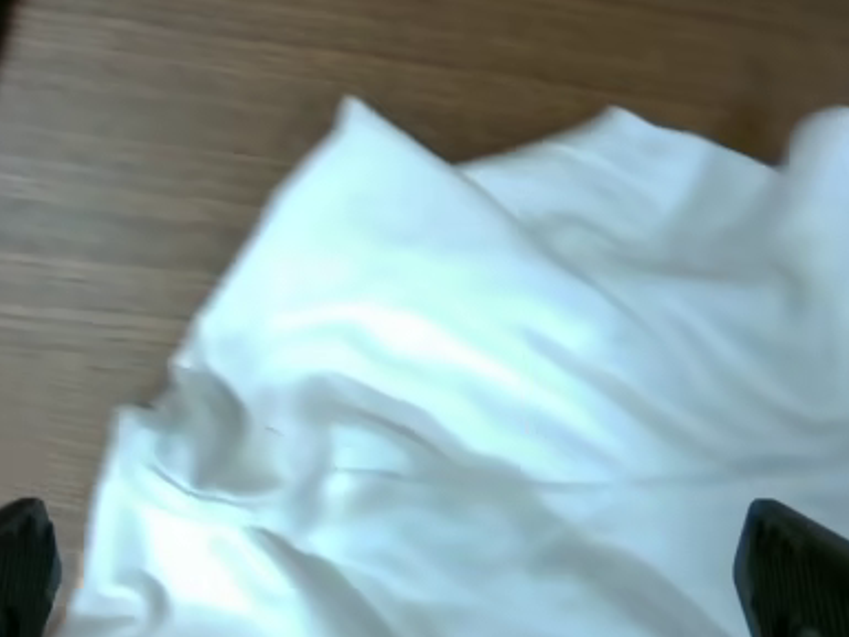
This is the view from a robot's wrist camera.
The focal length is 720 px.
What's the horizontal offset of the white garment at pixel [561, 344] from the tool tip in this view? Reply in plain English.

In the left-right direction, the white garment at pixel [561, 344] is displaced from the claw by 0.046 m to the right.

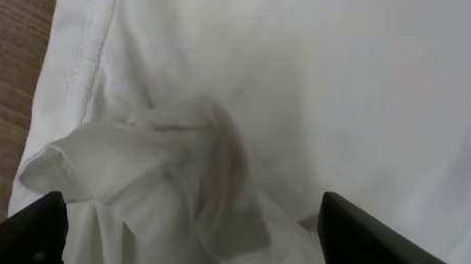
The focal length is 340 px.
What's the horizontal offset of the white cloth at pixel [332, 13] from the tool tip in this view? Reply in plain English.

In the left-right direction, the white cloth at pixel [332, 13] is displaced from the claw by 0.063 m to the right.

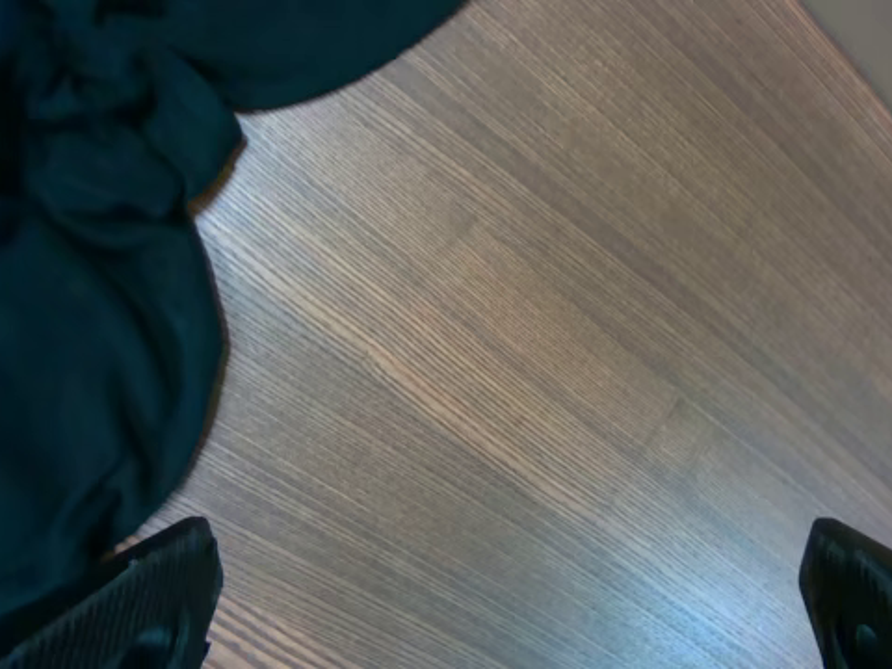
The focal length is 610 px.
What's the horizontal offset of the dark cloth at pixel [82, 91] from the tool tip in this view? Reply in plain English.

In the left-right direction, the dark cloth at pixel [82, 91] is displaced from the claw by 0.176 m to the left.

